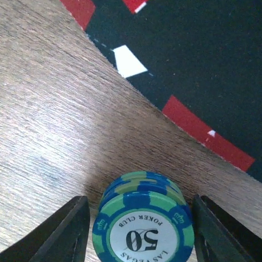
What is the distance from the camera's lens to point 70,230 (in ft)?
0.24

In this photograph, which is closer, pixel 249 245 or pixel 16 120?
pixel 249 245

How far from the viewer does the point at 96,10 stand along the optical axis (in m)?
0.08

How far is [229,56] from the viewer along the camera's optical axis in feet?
0.27

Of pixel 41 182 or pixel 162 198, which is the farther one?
pixel 41 182

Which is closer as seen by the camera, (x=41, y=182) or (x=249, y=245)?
(x=249, y=245)

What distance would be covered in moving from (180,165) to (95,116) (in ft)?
0.14

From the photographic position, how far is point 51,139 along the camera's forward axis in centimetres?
9.5

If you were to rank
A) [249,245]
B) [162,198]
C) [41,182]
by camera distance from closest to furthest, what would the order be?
[249,245], [162,198], [41,182]

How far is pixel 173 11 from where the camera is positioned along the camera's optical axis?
79mm

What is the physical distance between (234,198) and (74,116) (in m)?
0.08

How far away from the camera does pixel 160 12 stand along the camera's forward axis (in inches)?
3.11

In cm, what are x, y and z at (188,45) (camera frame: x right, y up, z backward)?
(2.2, 3.2, -8.1)

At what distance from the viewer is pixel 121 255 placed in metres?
0.09

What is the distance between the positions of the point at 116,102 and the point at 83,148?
2.5cm

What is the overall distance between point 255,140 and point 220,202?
0.03m

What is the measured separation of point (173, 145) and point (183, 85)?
0.03 metres

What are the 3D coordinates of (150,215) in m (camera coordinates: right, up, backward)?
(0.007, -0.031, -0.080)

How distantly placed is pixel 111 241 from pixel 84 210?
1.6 centimetres

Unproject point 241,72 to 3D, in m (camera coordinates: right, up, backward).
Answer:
(0.042, 0.023, -0.082)

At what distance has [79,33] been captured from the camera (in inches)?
3.35

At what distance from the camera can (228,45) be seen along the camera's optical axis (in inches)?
3.14

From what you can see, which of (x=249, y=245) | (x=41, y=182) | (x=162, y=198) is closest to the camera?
(x=249, y=245)
